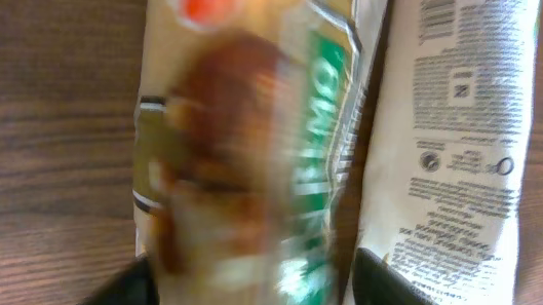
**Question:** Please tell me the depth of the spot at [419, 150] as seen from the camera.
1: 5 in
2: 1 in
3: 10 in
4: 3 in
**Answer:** 1

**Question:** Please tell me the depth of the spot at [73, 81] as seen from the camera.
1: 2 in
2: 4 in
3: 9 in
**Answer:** 2

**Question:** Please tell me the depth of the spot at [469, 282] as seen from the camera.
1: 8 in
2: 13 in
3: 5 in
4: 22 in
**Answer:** 3

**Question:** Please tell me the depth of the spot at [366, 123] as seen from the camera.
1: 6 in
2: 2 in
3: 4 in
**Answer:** 1

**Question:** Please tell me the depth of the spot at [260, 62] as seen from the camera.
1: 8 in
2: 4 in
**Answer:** 2

